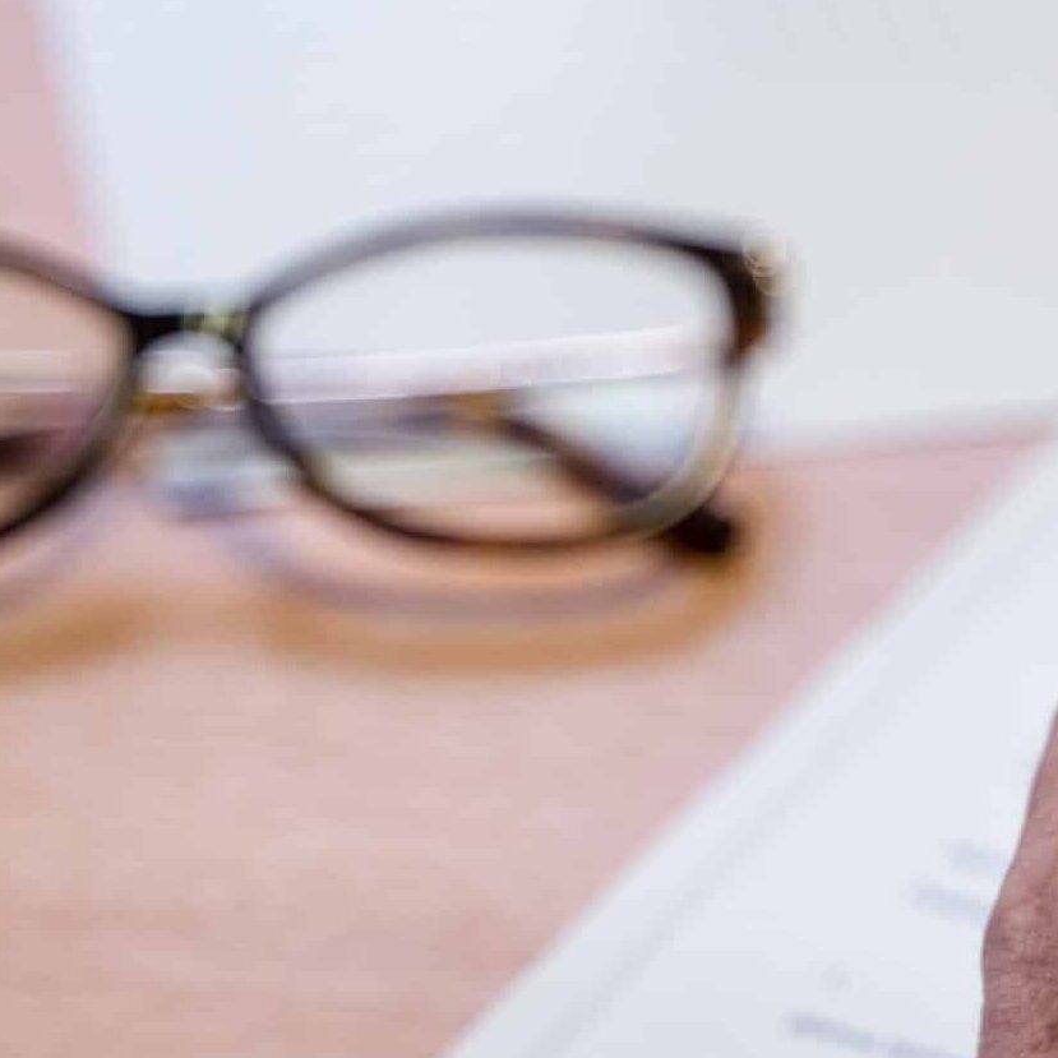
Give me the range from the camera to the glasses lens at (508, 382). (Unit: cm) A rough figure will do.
47 cm
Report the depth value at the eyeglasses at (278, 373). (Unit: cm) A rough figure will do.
47 cm
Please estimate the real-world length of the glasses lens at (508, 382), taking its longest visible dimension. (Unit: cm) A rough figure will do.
6 cm
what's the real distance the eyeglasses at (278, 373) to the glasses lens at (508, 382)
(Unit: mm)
28 mm
